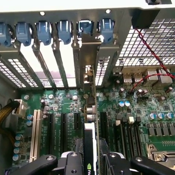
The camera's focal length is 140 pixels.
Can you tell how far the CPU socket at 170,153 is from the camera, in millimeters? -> 210 mm
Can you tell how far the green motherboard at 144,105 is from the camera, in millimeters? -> 239 mm
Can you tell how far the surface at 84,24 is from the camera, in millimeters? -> 137 mm
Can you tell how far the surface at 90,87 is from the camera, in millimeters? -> 224 mm
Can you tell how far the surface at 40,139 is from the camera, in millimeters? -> 211 mm
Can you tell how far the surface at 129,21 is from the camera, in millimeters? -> 136 mm
